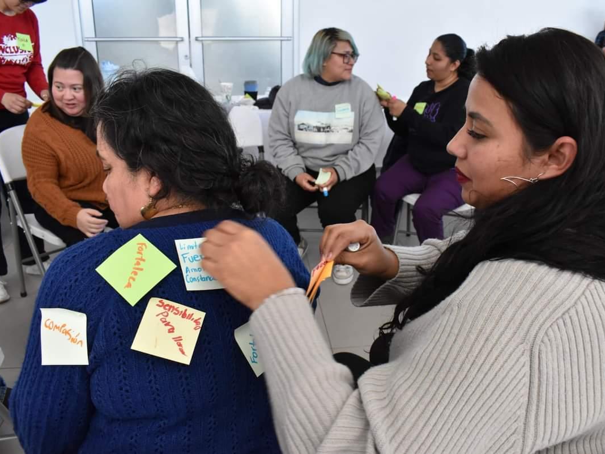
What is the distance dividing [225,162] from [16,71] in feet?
7.11

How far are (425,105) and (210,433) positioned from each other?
2.21 m

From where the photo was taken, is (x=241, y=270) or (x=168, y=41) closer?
(x=241, y=270)

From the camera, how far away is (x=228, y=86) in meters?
3.26

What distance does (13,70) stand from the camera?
2.38m

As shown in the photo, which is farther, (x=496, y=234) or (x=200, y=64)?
(x=200, y=64)

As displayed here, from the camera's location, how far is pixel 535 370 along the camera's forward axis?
0.57 metres

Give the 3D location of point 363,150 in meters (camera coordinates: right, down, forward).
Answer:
(0.35, -0.44, 2.56)

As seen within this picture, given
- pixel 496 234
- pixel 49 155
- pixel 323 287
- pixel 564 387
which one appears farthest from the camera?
pixel 323 287

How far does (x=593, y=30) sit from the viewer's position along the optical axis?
187 inches

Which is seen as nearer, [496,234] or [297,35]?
[496,234]

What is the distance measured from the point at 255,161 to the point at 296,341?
462mm

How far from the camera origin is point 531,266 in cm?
62

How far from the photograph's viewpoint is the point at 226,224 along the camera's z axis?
0.69 m

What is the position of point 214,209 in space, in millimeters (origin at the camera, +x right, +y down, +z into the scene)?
(-167, -32, 844)

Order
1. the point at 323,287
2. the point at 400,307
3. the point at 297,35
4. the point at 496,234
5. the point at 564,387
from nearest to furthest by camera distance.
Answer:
the point at 564,387
the point at 496,234
the point at 400,307
the point at 323,287
the point at 297,35

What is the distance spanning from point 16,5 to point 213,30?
270cm

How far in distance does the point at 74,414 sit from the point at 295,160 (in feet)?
6.44

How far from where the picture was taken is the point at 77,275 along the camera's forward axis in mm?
712

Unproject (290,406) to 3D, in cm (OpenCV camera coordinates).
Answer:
(-2, 25, 63)

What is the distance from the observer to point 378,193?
2598 millimetres

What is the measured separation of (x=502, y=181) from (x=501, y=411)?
382 millimetres

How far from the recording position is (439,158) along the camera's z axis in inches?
94.5
